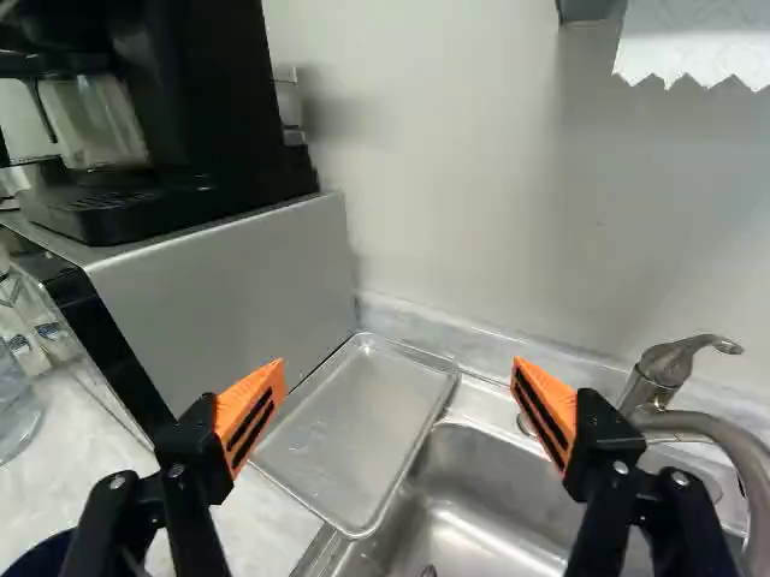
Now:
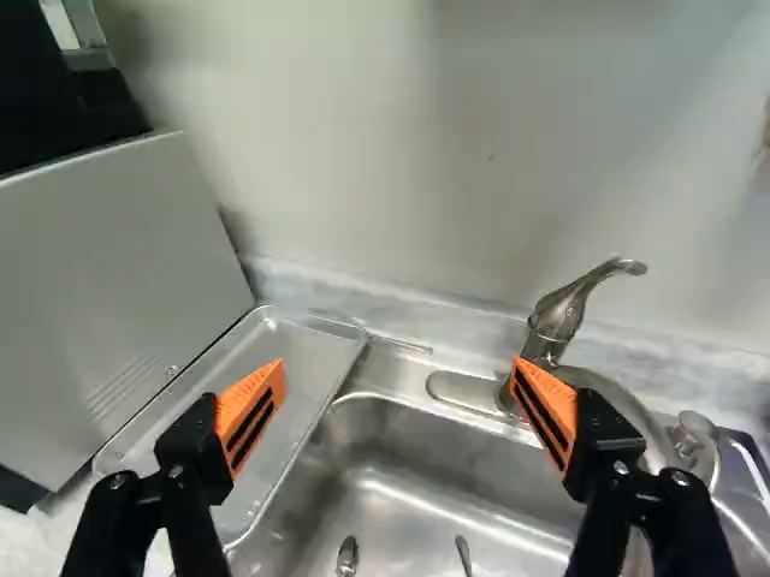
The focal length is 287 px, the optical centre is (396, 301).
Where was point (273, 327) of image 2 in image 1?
[369, 353]
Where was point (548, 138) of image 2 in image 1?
[654, 214]
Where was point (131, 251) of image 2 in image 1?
[299, 277]
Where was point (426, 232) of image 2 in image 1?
[527, 282]
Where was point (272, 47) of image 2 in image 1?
[422, 135]
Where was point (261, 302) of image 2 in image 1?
[361, 330]
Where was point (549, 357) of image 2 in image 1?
[656, 403]
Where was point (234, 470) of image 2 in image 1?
on the gripper
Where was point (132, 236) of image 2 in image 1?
[302, 266]
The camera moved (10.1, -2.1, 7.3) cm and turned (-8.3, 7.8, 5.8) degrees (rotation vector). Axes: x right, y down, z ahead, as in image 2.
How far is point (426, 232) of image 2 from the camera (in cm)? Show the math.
Same point in image 1: (527, 282)
Lens distortion: small
Corrected for the turn = (527, 282) rotated by (8.3, -7.8, -5.8) degrees = (480, 231)
Parallax in x = 480 - 426 = 54 px
Pixels from centre = 480 - 396 = 84 px
Depth = (focal length * move right - pixels from centre * move ahead) / parallax = (287 * 10.1 - 84 * 7.3) / 54 = (2898.7 - 613.2) / 54 = 2285.5 / 54 = 42.3 cm
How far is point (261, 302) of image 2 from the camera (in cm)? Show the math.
Same point in image 1: (361, 330)
Lens distortion: small
Corrected for the turn = (361, 330) rotated by (8.3, -7.8, -5.8) degrees = (322, 294)
Parallax in x = 322 - 261 = 61 px
Pixels from centre = 322 - 396 = -74 px
Depth = (focal length * move right - pixels from centre * move ahead) / parallax = (287 * 10.1 - (-74) * 7.3) / 61 = (2898.7 - (-540.2)) / 61 = 3438.9 / 61 = 56.4 cm
